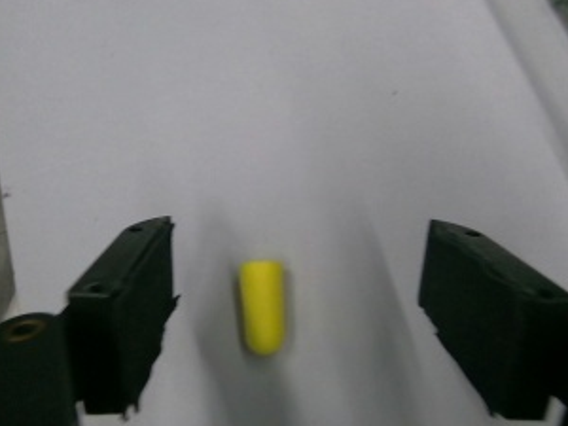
[INFO] the point at (154, 387) z distance from camera (inches): 4.5
[INFO] distance the point at (468, 214) to the point at (531, 80) (inches): 2.0
[INFO] the point at (171, 281) camera range (inches): 3.5
[INFO] the point at (186, 396) vs the point at (531, 80) farther: point at (531, 80)
[INFO] depth of the point at (468, 214) (inches): 5.0
[INFO] measured depth of the point at (464, 417) (inches): 4.5
